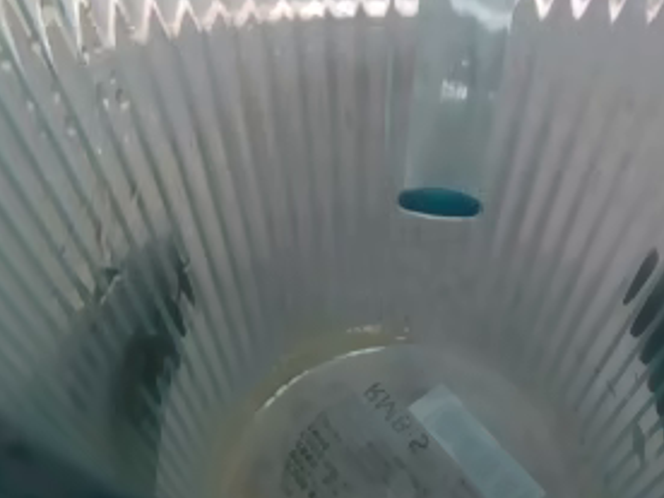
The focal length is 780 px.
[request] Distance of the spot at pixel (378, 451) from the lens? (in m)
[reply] 0.152 m.
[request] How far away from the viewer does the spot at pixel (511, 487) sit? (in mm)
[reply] 147 mm.
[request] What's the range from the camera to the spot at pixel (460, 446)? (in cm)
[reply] 15.2 cm.
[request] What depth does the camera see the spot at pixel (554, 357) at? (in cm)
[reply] 15.5 cm.
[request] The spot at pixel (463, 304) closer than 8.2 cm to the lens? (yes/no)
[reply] No.
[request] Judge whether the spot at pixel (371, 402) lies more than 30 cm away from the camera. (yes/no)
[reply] No.
